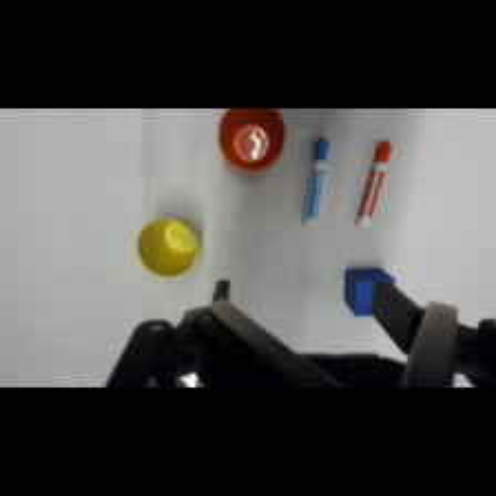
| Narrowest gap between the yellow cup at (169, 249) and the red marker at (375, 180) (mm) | 229 |
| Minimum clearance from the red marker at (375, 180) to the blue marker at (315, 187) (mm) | 58 |
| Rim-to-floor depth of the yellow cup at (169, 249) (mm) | 72 |
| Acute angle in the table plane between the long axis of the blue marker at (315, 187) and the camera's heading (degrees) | 1 |
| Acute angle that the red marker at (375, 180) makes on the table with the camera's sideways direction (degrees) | 80 |
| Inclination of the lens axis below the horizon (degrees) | 76 |
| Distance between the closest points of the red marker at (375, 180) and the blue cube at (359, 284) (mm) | 67 |
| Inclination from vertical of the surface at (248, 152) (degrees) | 88 |
